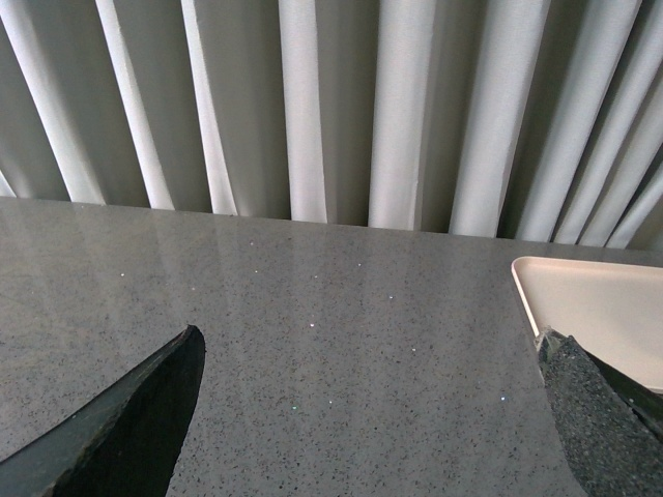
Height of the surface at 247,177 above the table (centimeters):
7.0
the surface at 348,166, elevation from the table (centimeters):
9.2
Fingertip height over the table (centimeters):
24.5
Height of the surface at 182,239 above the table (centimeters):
0.0
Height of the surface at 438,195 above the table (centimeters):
5.3
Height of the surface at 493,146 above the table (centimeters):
14.9
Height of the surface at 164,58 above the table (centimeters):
24.5
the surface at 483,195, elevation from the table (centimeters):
7.2
